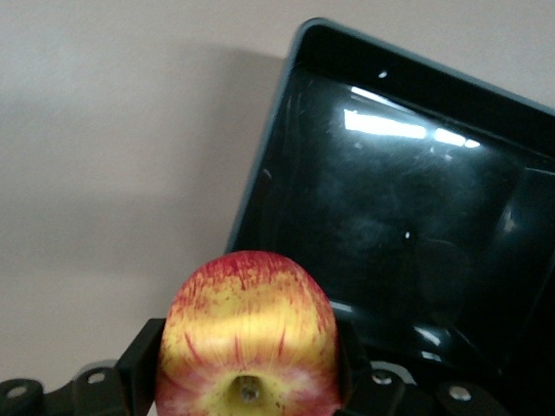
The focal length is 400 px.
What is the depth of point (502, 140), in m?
0.345
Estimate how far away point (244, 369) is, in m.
0.122
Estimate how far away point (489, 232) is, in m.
0.364
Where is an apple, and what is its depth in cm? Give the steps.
Location: (246, 348)
Endpoints: (160, 346), (339, 346)
Apparent size = 339 - 160 = 179 px
Physical size: about 5.9 cm
Depth = focal length * physical size / apparent size = 400 * 5.9 / 179 = 13.2 cm
